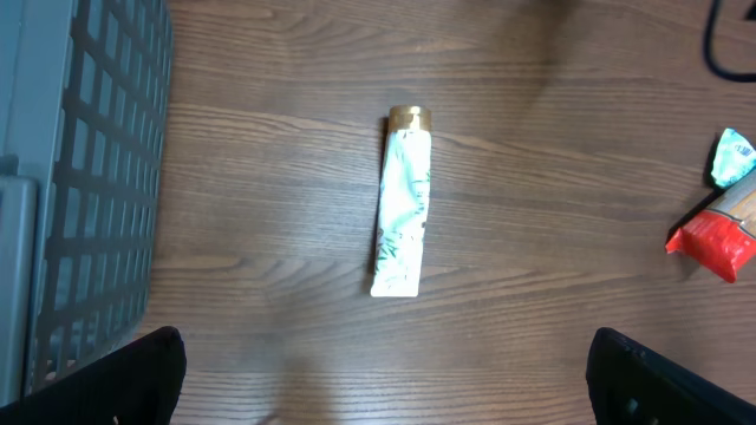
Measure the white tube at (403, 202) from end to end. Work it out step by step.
True size ≈ 20.7 cm
Edges: (395, 295), (412, 107)
Apparent size = sqrt((412 - 395)^2 + (295 - 107)^2) = 189 px
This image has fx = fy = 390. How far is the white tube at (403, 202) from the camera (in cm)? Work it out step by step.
Distance from the camera = focal length * true size / apparent size = 390 * 20.7 / 189 = 42.7 cm
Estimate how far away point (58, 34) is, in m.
0.17
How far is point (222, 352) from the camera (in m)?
0.41
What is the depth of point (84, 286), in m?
0.22
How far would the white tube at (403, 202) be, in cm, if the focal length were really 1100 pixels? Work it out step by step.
Distance from the camera = focal length * true size / apparent size = 1100 * 20.7 / 189 = 120.5 cm
